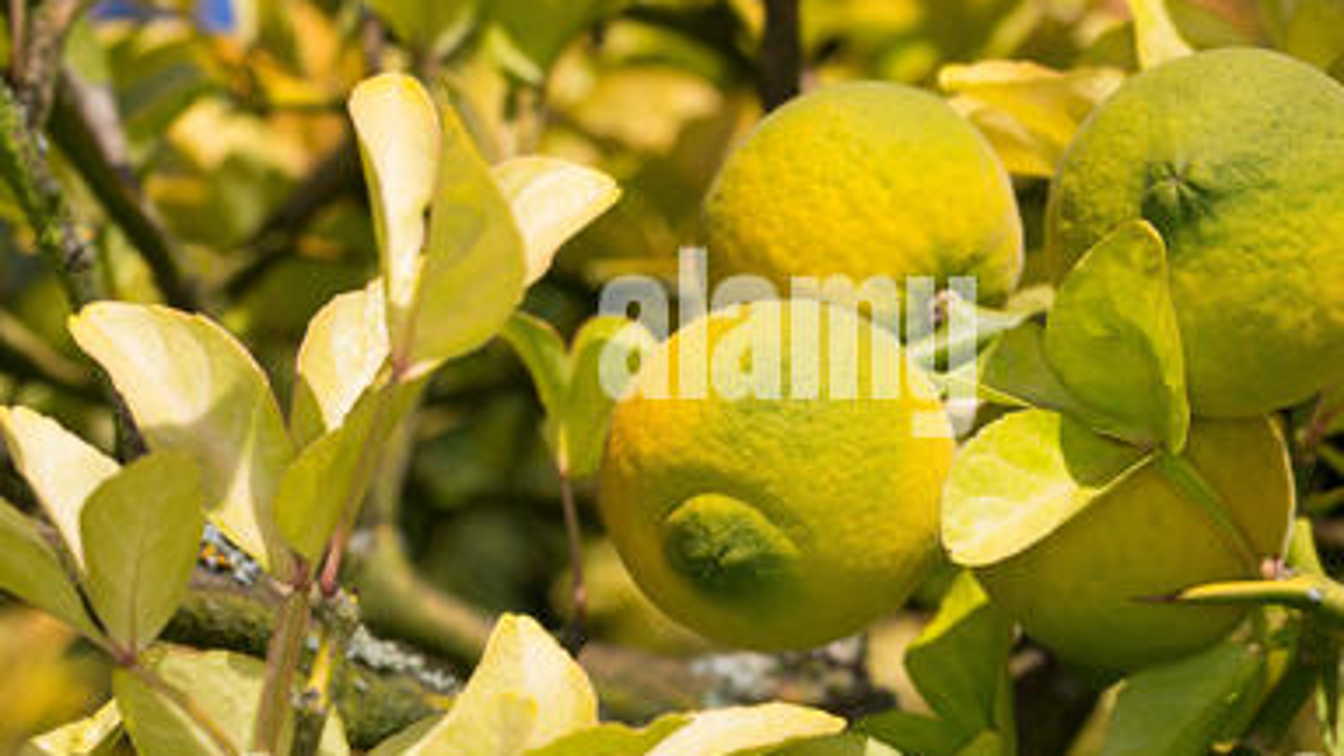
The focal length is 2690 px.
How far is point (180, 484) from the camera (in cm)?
27.7
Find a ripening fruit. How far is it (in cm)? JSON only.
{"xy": [1247, 218], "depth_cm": 31.7}
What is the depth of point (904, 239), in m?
0.333
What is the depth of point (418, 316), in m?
0.277
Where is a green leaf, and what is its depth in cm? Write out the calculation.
Pixel: (197, 411)
Opposite edges: (113, 302), (281, 572)
Size in the image = sqrt((281 - 113)**2 + (572 - 302)**2) = 318 px
Actual size ~ 3.5 cm
Depth = focal length * actual size / size in the image = 2690 * 3.5 / 318 = 29.6 cm
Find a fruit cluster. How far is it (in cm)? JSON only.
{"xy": [939, 211], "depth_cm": 33.5}
